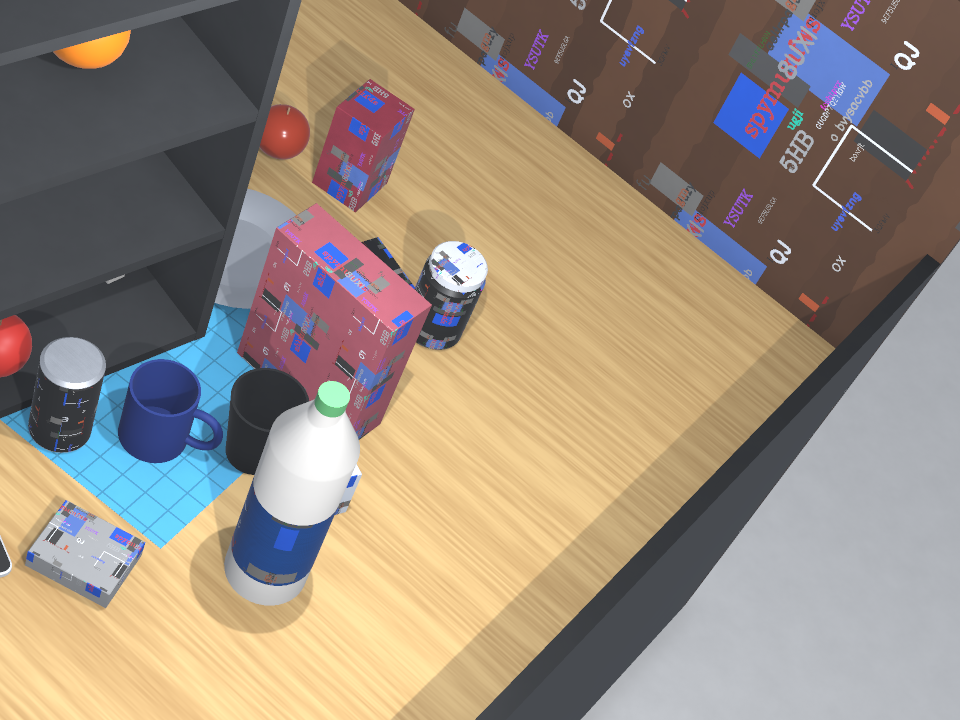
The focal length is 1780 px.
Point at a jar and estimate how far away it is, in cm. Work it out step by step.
Position in the image: (450, 292)
Edge pixels: (423, 346), (467, 244)
Span in pixels = √((467 - 423)² + (346 - 244)²) = 111 px
Physical span ≈ 13.5 cm
Depth = focal length × physical span / span in pixels = 1780 × 13.5 / 111 = 216.5 cm
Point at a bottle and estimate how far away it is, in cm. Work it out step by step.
Position in the image: (293, 498)
Edge pixels: (254, 477), (337, 507)
Span in pixels = √((337 - 254)² + (507 - 477)²) = 88 px
Physical span ≈ 8.5 cm
Depth = focal length × physical span / span in pixels = 1780 × 8.5 / 88 = 171.9 cm
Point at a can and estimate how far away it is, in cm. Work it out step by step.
Position in the image: (66, 394)
Edge pixels: (35, 388), (97, 401)
Span in pixels = √((97 - 35)² + (401 - 388)²) = 63 px
Physical span ≈ 6.4 cm
Depth = focal length × physical span / span in pixels = 1780 × 6.4 / 63 = 180.8 cm
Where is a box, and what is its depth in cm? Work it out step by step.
Position in the image: (85, 553)
Edge pixels: (43, 531), (127, 575)
Span in pixels = √((127 - 43)² + (575 - 531)²) = 95 px
Physical span ≈ 9.5 cm
Depth = focal length × physical span / span in pixels = 1780 × 9.5 / 95 = 178.0 cm
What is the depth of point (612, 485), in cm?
207.2
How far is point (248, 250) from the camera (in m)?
2.122
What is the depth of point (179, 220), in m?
1.867
